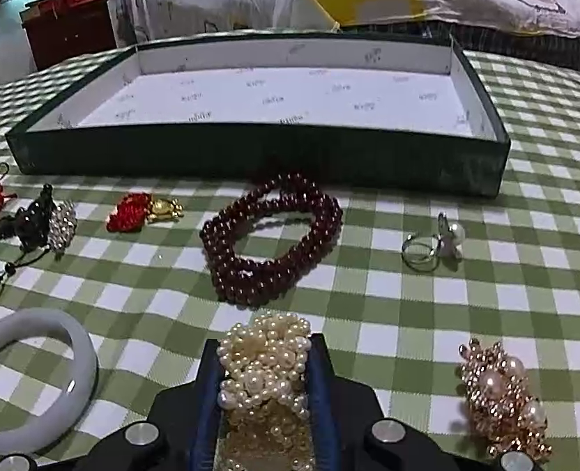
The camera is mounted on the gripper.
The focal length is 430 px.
Quick one: depth of pixel (525, 248)?
a: 18.7 cm
b: 10.5 cm
c: 5.9 cm
a: 18.7 cm
Camera-wise, pixel (500, 267) or pixel (361, 209), which is closer?
a: pixel (500, 267)
b: pixel (361, 209)
a: pixel (500, 267)
What distance is there between pixel (500, 267) and pixel (83, 295)?
a: 10.2 cm
b: 19.2 cm
b: 19.2 cm
